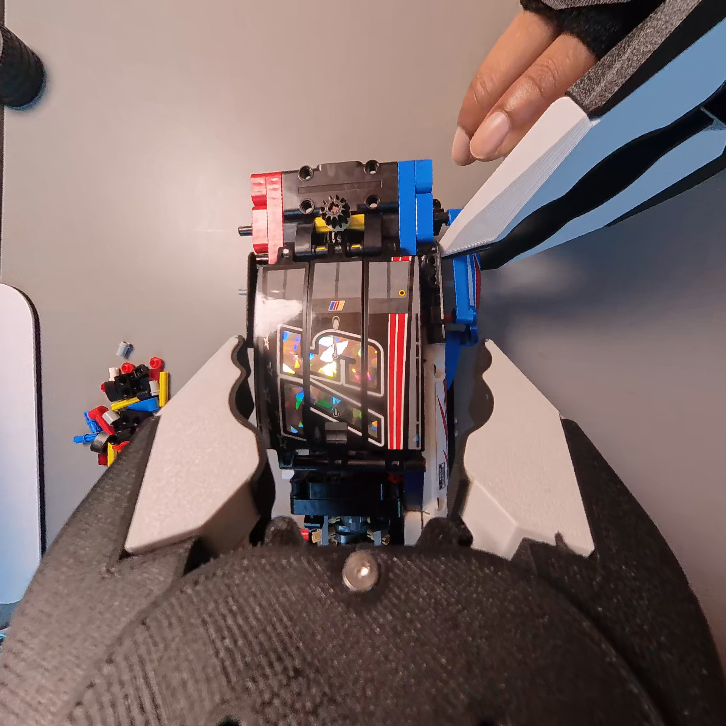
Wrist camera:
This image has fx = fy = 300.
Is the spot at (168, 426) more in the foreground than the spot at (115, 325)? Yes.
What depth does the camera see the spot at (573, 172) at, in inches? ~4.1 inches.
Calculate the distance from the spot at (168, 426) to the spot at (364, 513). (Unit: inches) ~3.4 inches.
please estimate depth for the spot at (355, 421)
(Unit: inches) ~4.8 inches.
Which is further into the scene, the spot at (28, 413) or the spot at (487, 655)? The spot at (28, 413).
